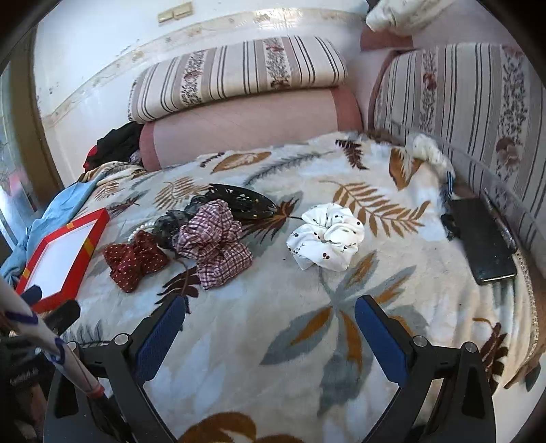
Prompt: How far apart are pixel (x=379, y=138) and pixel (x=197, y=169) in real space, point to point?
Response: 52.3 cm

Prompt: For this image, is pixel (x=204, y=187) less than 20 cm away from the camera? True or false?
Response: False

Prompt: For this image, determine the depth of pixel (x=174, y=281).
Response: 22.5 cm

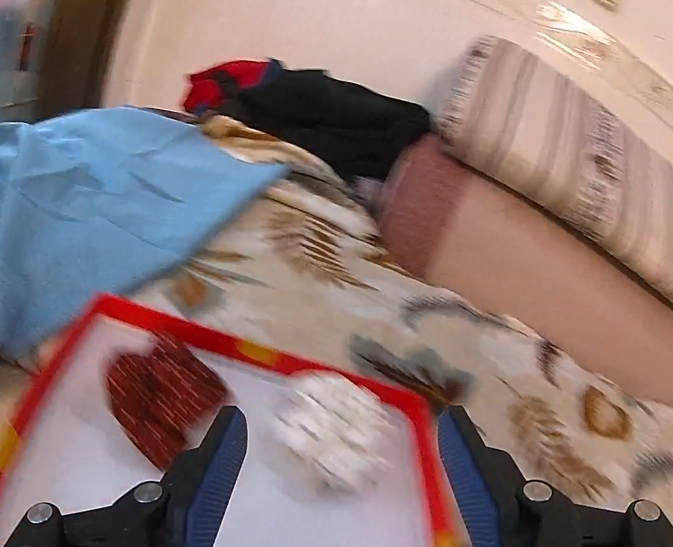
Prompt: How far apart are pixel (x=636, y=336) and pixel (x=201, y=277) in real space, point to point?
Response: 68.8 cm

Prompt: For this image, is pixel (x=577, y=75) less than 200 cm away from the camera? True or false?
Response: True

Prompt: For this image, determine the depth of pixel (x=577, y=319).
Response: 55.9 cm

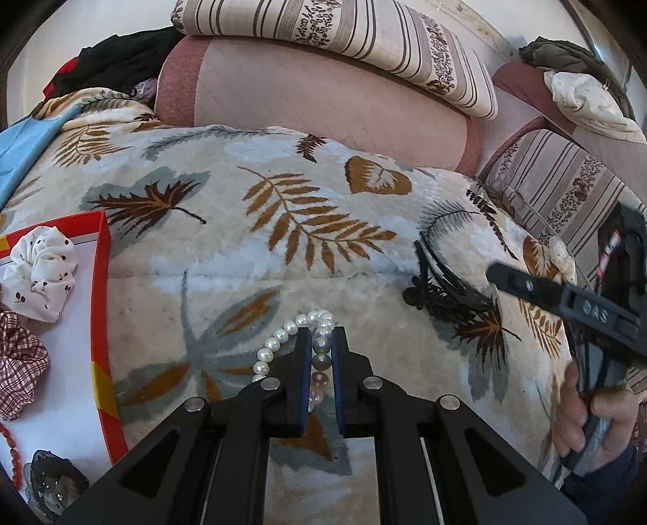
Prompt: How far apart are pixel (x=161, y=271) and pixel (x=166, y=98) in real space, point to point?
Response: 40.4 cm

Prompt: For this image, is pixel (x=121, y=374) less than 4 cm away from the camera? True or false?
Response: False

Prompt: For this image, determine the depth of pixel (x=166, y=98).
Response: 31.5 cm

